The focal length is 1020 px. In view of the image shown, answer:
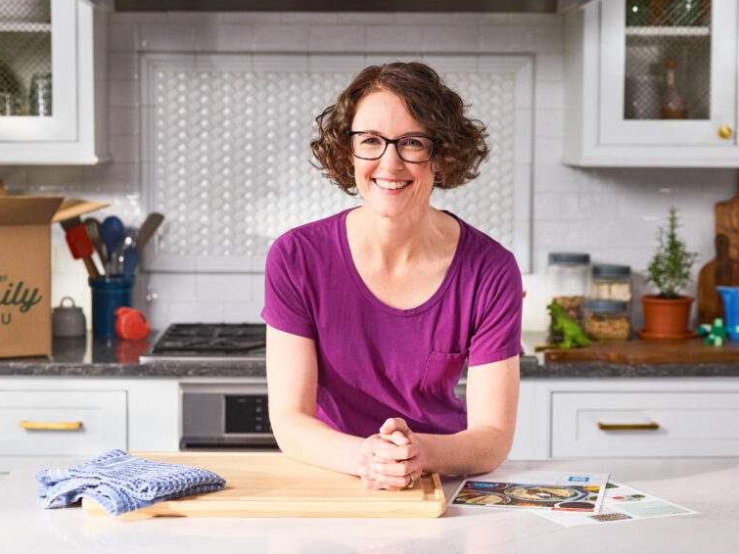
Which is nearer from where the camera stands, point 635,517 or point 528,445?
point 635,517

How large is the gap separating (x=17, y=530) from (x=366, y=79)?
910 mm

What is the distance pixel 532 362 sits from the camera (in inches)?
111

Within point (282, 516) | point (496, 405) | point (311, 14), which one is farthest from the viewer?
point (311, 14)

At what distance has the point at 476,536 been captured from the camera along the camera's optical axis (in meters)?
1.37

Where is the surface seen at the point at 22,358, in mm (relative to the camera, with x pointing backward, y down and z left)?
(-2761, 224, 952)

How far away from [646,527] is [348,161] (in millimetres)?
791

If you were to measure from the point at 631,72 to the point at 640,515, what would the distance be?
188cm

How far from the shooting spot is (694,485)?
164 centimetres

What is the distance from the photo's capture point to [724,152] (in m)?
3.06

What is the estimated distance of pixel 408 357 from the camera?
70.3 inches

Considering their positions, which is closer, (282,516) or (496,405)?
(282,516)

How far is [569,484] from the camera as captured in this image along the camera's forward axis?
1.63 metres

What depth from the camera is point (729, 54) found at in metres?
3.04

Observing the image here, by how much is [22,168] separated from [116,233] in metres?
0.39

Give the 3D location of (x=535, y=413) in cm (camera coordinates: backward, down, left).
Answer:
(-283, 37, -45)

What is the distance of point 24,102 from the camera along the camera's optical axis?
292 centimetres

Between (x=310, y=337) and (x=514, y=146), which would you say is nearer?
(x=310, y=337)

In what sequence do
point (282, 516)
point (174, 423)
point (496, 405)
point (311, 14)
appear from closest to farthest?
point (282, 516)
point (496, 405)
point (174, 423)
point (311, 14)

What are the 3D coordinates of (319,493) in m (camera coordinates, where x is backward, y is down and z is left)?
(-1.49, 0.31, 0.07)

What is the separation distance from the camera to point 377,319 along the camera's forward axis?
179 centimetres

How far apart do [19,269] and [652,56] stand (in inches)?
75.6

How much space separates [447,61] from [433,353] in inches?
69.9
